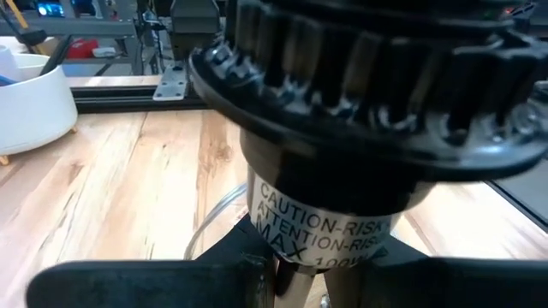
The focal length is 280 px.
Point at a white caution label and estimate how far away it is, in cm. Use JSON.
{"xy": [324, 239], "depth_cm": 5.4}
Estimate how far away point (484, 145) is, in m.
0.04
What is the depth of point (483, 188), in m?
0.29
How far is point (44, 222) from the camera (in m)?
0.23
